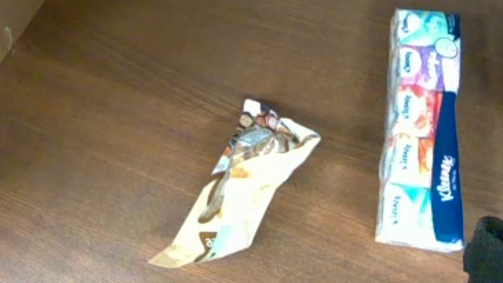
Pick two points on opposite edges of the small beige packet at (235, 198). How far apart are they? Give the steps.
Actual size ≈ 17.4 cm
Opposite edges: (199, 261), (283, 118)
Size in the image = sqrt((283 - 199)^2 + (261 - 118)^2) = 166 px
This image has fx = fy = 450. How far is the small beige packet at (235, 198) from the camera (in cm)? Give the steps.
Distance = focal length * actual size / size in the image = 450 * 17.4 / 166 = 47.2 cm
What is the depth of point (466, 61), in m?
0.554
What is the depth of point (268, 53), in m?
0.599
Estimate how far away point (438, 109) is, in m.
0.467
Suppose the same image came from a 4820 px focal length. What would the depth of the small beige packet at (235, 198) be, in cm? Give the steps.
Distance = focal length * actual size / size in the image = 4820 * 17.4 / 166 = 505.2 cm
